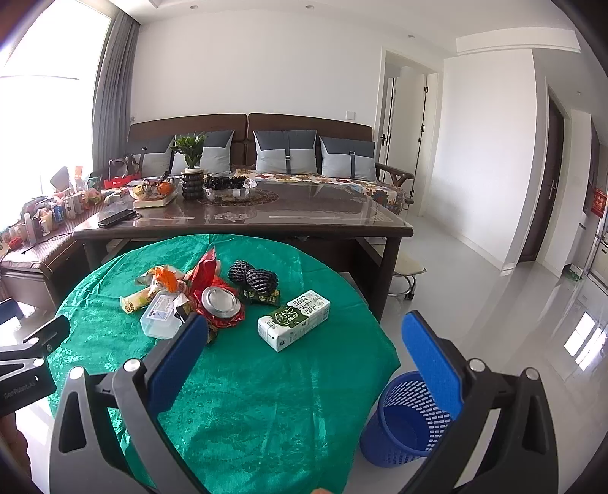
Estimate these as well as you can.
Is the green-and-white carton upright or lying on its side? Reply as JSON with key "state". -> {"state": "lying on its side"}
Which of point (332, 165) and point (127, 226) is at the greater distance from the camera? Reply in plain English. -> Point (332, 165), by depth.
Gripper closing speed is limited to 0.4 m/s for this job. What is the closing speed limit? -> The gripper closing speed is limited to 0.4 m/s.
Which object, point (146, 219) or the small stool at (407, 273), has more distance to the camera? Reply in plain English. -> The small stool at (407, 273), it's more distant.
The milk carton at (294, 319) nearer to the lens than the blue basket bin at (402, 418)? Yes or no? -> Yes.
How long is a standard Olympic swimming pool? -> 50 metres
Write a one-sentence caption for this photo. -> Gripper arms reach over a green-covered round table scattered with packaging in a bright living room.
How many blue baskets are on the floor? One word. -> One
